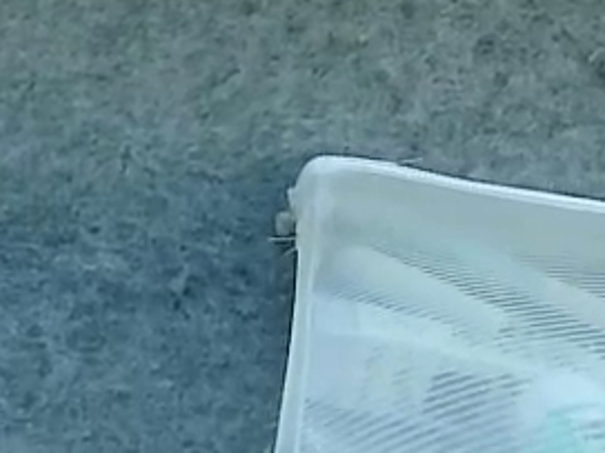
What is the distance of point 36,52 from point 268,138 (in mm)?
73

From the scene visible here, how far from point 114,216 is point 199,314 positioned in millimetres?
38

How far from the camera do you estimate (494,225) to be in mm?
270

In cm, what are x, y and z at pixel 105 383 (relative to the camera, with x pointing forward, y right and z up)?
(26.6, -5.3, -4.2)

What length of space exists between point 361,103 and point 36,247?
10.1cm

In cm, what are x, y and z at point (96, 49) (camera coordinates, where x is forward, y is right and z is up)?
(30.2, -6.0, 5.1)

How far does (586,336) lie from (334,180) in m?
0.08

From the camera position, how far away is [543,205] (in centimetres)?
27.5

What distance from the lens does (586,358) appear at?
9.79 inches

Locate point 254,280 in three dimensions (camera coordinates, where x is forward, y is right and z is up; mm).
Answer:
(276, -13, -15)

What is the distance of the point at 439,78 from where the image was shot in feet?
0.98

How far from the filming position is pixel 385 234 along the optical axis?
10.46 inches

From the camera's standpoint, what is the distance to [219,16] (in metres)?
0.31

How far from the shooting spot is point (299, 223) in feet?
0.88

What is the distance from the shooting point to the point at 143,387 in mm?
265

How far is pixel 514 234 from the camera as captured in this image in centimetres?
26.9

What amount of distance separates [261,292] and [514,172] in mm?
80

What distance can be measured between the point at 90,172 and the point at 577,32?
148mm
